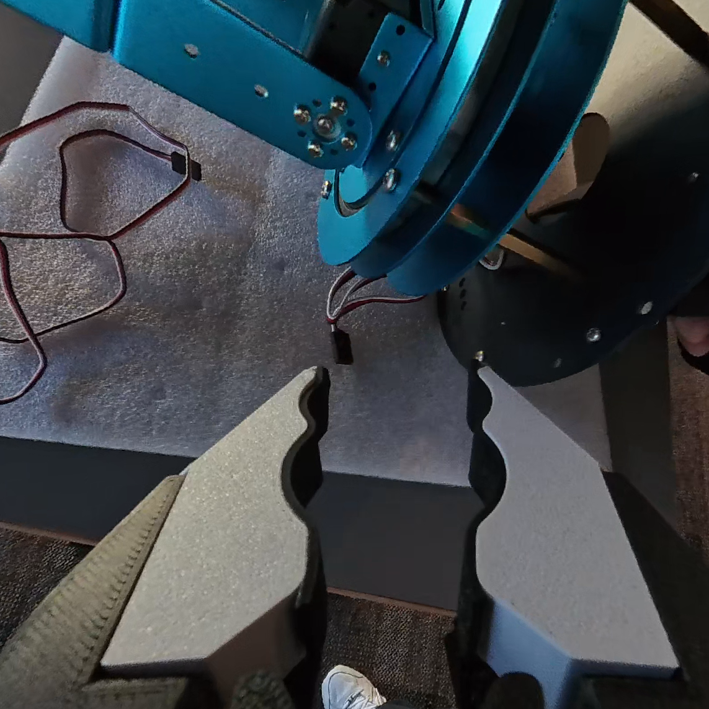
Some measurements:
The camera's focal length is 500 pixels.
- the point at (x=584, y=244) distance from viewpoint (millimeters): 161
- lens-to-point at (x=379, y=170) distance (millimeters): 148
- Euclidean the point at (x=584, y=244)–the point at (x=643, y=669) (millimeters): 136
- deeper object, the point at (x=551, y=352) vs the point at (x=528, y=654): point at (x=551, y=352)
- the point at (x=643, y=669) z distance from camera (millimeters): 54
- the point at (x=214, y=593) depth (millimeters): 70
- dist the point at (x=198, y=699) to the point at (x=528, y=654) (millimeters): 43
